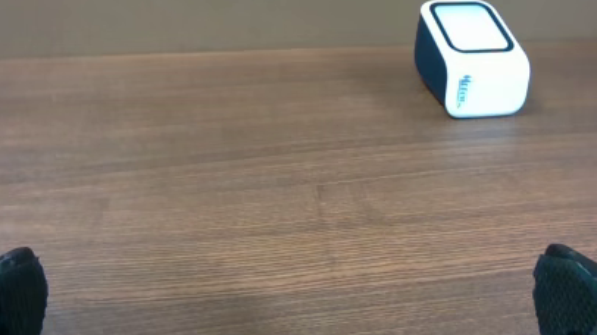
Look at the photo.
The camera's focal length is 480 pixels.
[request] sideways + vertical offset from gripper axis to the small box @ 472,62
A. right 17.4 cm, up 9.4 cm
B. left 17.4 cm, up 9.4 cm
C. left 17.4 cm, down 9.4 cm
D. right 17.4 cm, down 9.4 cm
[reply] D
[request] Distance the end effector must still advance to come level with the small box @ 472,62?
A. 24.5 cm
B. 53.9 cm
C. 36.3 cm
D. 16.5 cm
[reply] C
